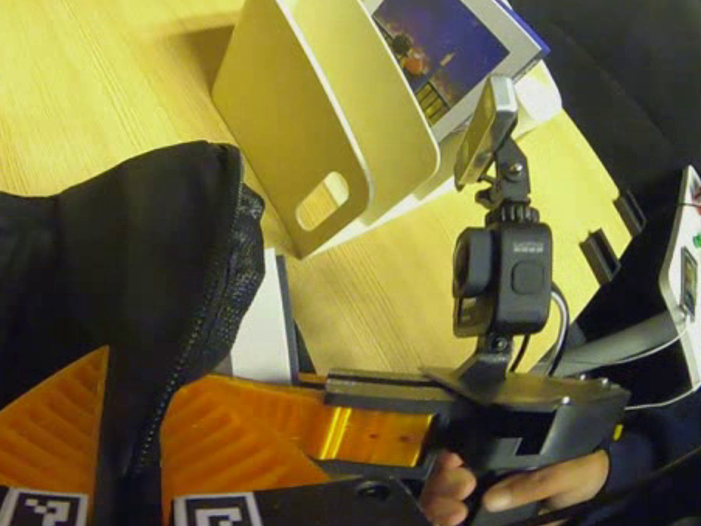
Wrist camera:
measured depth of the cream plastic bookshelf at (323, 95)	34.2 cm
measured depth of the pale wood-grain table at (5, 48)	37.1 cm
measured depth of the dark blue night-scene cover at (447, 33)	38.9 cm
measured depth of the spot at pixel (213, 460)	9.5 cm
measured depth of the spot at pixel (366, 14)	37.1 cm
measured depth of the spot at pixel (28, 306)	28.5 cm
